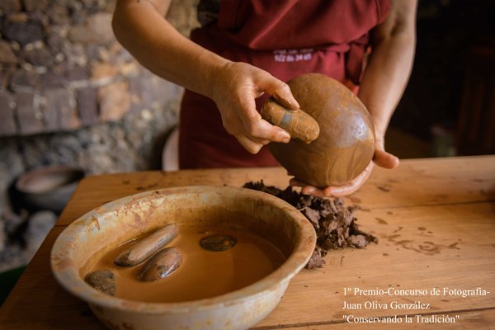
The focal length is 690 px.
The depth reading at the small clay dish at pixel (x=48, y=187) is eight feet.
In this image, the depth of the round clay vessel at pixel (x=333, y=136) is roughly four feet.
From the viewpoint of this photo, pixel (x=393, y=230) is four feet away.
